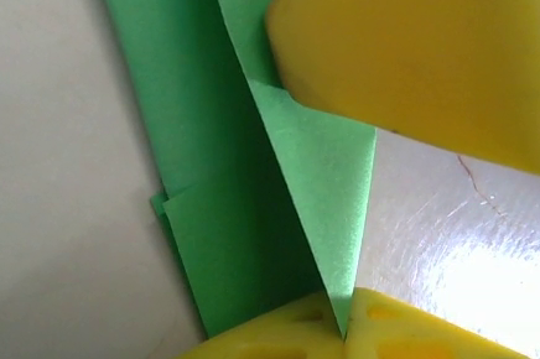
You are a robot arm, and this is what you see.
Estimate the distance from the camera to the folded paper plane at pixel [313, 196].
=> 7.4 centimeters.
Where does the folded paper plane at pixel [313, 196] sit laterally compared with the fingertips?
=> Left by 0.5 centimeters.
